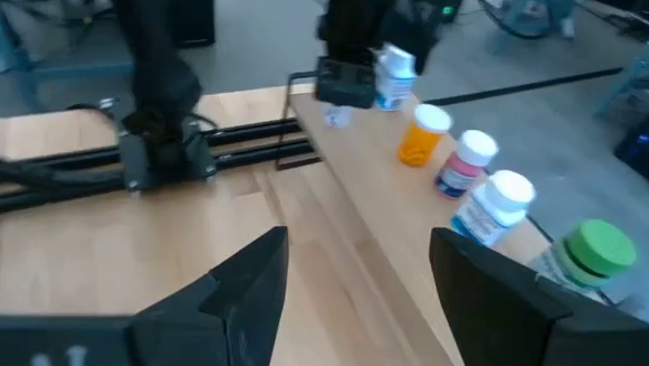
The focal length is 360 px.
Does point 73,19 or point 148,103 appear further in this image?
point 73,19

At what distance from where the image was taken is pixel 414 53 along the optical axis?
1.181 ft

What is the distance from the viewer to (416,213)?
40.1 cm

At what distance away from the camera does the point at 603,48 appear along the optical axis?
3.385 metres

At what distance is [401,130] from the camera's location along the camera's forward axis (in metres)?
0.492

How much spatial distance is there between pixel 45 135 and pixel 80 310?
0.312 m

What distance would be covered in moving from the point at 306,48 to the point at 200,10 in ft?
2.245

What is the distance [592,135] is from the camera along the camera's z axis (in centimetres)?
230.8

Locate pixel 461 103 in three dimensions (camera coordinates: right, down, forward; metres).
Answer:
(0.874, -0.504, 2.281)

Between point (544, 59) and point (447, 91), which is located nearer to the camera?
point (447, 91)

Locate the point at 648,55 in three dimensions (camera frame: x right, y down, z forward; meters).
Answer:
(1.982, -0.778, 2.182)

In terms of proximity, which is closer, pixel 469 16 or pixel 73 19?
pixel 73 19

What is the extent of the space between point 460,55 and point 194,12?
191.3 centimetres

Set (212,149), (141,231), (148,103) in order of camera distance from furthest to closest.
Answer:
(212,149), (141,231), (148,103)

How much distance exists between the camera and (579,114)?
246.6cm

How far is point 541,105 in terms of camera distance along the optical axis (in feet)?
8.055

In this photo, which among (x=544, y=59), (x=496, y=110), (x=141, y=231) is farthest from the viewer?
(x=544, y=59)

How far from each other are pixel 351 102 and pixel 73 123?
0.511 meters

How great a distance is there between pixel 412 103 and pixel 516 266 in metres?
0.485

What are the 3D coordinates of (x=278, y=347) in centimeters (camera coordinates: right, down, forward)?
(-5.4, 19.3, 41.9)

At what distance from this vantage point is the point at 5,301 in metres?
0.397

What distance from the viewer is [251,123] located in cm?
63.8

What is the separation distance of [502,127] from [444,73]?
58.7cm
